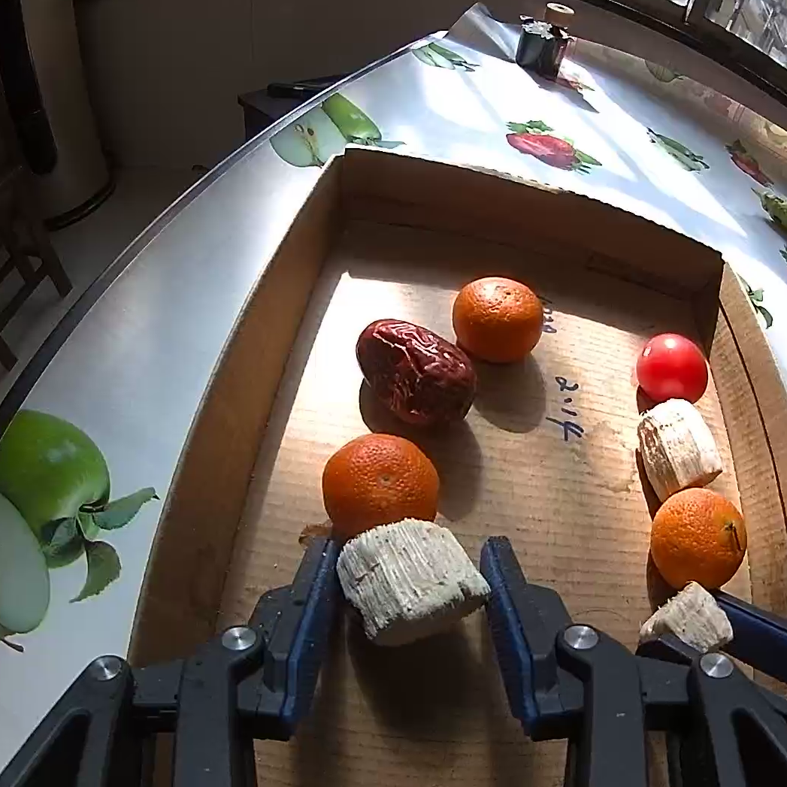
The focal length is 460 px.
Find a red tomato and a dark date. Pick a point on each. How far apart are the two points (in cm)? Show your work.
Red tomato: pixel (673, 368), depth ≈ 15.5 cm
Dark date: pixel (414, 368), depth ≈ 13.7 cm
Offset across the image ≈ 9.9 cm
Depth offset = 15.5 - 13.7 = 1.8 cm
Straight-line distance = √(offset across the image² + depth offset²) = √(9.9² + 1.8²) = 10.1 cm
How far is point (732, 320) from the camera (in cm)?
18.3
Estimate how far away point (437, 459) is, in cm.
14.9
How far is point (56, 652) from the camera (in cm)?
9.8
